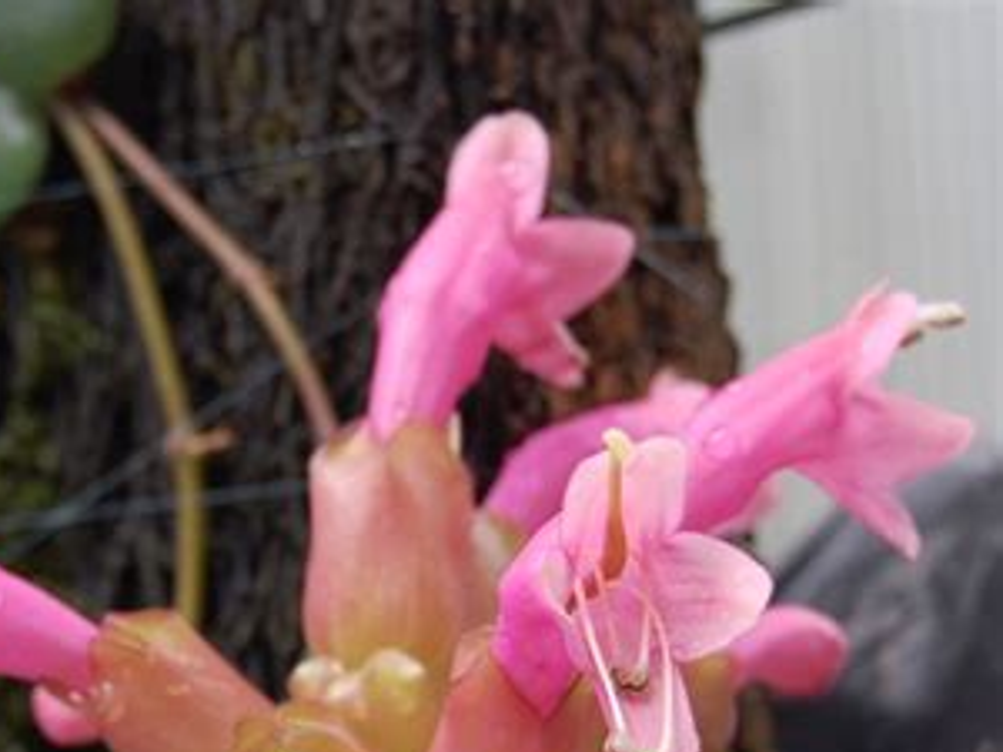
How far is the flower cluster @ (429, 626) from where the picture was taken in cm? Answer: ~18.7 cm.
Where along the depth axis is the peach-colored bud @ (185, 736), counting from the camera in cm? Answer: ~18.7 cm.
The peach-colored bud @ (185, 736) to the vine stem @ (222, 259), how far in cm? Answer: ~5.0 cm.
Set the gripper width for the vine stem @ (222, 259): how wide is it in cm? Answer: ~0.2 cm.
